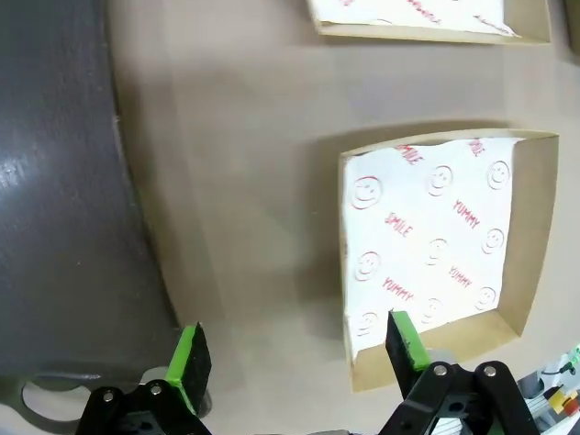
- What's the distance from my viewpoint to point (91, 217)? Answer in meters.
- 0.152 m
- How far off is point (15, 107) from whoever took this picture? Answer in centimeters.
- 12.6 cm
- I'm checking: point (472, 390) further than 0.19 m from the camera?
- No
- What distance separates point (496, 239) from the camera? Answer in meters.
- 0.188 m
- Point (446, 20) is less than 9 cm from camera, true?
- No
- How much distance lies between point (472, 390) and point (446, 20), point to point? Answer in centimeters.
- 16.7 cm
